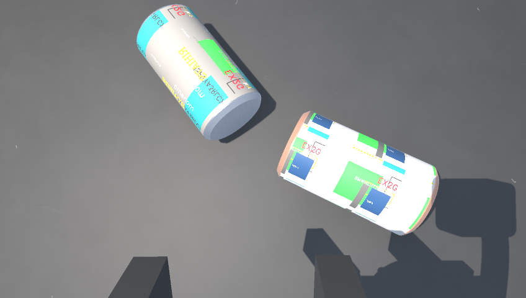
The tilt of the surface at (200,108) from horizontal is 37 deg.
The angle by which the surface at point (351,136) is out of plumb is 51 deg.
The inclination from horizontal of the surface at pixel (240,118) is 90 deg.
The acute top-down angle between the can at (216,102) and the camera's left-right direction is 53 deg.
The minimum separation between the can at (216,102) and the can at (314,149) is 43 mm.
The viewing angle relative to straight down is 12 deg.
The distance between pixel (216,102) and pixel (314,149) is 91 mm.
